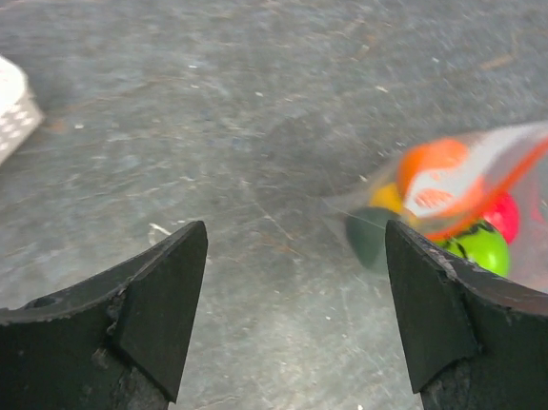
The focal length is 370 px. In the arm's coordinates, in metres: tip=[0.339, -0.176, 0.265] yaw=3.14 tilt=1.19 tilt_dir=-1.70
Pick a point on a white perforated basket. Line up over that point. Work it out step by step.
White perforated basket: at (15, 115)
Where the gripper would land: (225, 267)
Offset right in the picture: about -0.185 m
Offset up in the picture: about 0.118 m
Picture right, in the arm's axes = (cos(yaw), sin(yaw)) = (cos(3.14), sin(3.14)) = (-1.000, 0.002)
Picture up, in the arm's axes = (-sin(yaw), cos(yaw)) = (-0.002, -1.000)
Move = offset right * picture right + offset up * picture up = -0.185 * (-1.000, 0.002) + 0.118 * (-0.002, -1.000) = (0.185, -0.118) m
Target = tip + move = (0.339, -0.176) + (0.185, -0.118) = (0.524, -0.294) m
Length of the move = sqrt(0.185^2 + (-0.118)^2) = 0.219 m
Lined up before moving (within 0.02 m)? 0.219 >= 0.02, so no
